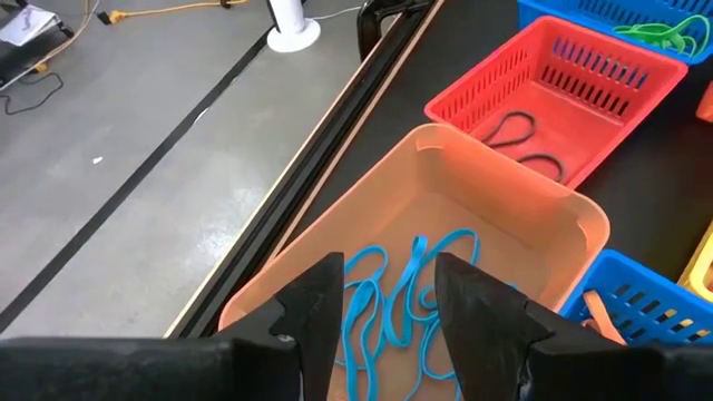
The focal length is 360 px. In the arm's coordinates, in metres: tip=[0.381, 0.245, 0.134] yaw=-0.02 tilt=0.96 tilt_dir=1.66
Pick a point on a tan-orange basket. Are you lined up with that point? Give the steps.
Tan-orange basket: at (507, 212)
Spot straight below the gripper: (413, 361)
Error right in the image ≈ 0.071 m
Error up in the image ≈ 0.088 m
Image right, in the arm's axes = (cos(yaw), sin(yaw)) = (cos(-0.02), sin(-0.02)) = (1.000, -0.020)
Image up, in the arm's axes = (-sin(yaw), cos(yaw)) = (0.020, 1.000)
Move = error right * image right + error up * image up = 0.071 * (1.000, -0.020) + 0.088 * (0.020, 1.000) = (0.073, 0.087) m
Goal = tip + move = (0.381, 0.245) + (0.073, 0.087) = (0.454, 0.332) m
Length of the move = sqrt(0.073^2 + 0.087^2) = 0.114 m
Lined up (within 0.02 m)? 0.114 >= 0.02, so no
